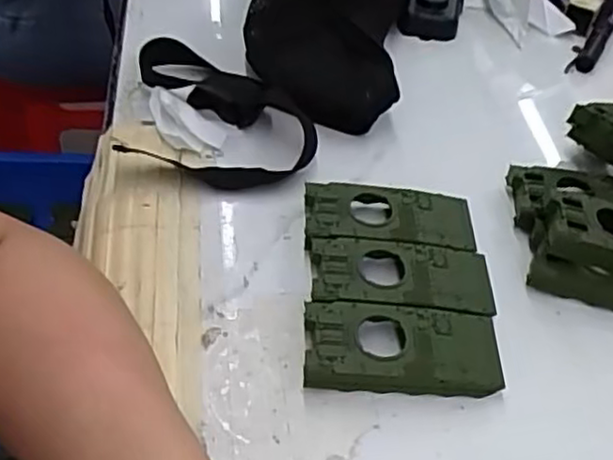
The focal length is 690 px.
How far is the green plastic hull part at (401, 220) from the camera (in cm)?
43.0
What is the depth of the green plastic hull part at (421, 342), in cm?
36.9
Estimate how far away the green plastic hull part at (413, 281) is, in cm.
39.9
